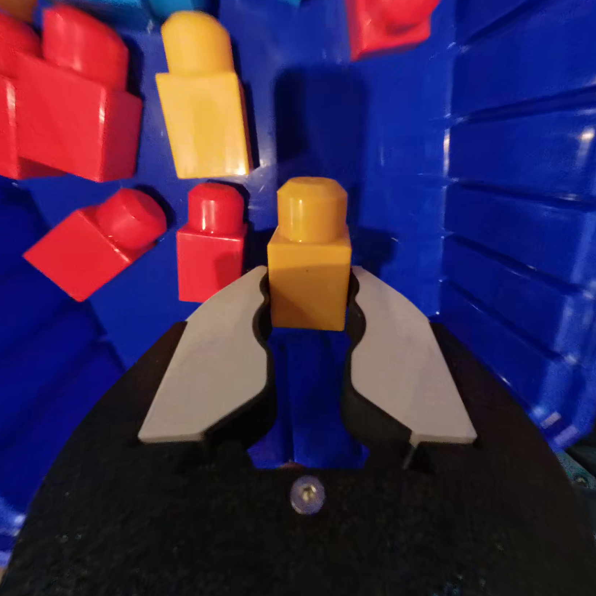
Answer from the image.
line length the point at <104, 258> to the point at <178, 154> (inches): 2.5
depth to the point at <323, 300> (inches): 4.6
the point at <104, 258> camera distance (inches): 5.8
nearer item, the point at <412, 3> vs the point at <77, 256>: point at <412, 3>
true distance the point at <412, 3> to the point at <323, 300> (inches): 4.6
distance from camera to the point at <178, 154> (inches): 5.0
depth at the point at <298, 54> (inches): 5.5
